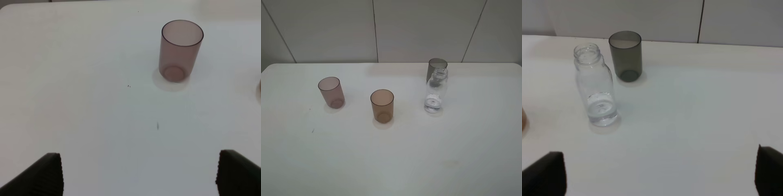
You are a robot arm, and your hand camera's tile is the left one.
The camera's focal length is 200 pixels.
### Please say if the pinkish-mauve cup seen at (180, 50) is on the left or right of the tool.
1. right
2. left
1. right

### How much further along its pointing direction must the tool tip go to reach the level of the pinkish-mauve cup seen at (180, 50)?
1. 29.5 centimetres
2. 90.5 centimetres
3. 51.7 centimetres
1. 29.5 centimetres

